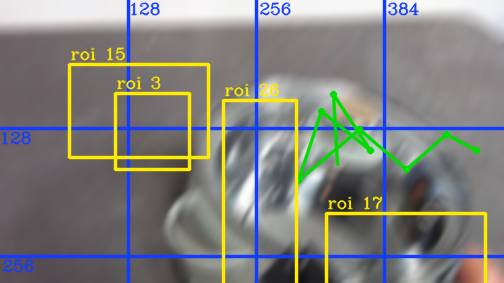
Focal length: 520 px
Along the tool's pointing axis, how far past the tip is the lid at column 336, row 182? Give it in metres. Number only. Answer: 0.39
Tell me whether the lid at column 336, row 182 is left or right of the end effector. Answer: right
